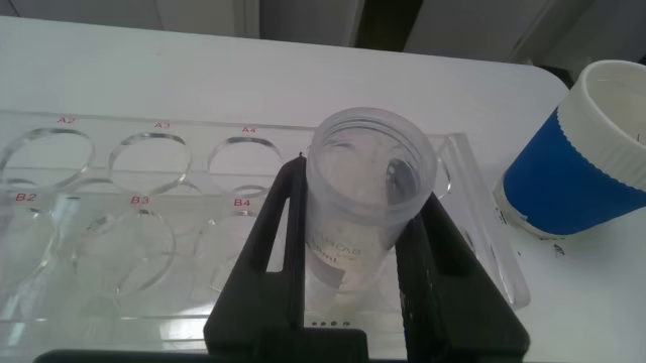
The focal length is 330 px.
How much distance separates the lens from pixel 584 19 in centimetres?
136.1

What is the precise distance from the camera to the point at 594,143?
154mm

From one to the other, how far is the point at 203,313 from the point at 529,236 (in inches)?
7.94

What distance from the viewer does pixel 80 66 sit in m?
0.232

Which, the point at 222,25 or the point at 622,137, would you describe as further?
the point at 222,25

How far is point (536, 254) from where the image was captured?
0.205 metres

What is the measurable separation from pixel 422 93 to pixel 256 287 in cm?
24.7

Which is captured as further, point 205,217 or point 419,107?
point 419,107

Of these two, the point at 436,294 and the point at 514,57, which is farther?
the point at 514,57

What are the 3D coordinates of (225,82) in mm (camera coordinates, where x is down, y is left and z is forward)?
(-78, 72, 247)

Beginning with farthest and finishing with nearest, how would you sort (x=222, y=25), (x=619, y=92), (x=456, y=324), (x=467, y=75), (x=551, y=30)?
(x=551, y=30)
(x=222, y=25)
(x=467, y=75)
(x=619, y=92)
(x=456, y=324)

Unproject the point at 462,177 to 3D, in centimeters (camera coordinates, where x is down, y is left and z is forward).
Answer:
(-0.3, -6.2, 14.3)

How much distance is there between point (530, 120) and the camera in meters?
0.280

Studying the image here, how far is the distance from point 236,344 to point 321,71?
24.4cm

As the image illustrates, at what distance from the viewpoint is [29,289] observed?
14.6cm

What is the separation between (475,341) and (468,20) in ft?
4.516

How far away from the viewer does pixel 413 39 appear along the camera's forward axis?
127.1 centimetres

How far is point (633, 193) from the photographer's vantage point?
0.515 ft

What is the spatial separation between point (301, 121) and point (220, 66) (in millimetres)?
82

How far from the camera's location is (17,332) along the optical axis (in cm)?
13.9

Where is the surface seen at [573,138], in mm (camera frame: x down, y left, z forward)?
(-23, -128, 164)

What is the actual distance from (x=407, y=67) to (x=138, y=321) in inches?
10.81

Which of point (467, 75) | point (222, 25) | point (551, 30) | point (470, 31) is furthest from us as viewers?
point (551, 30)
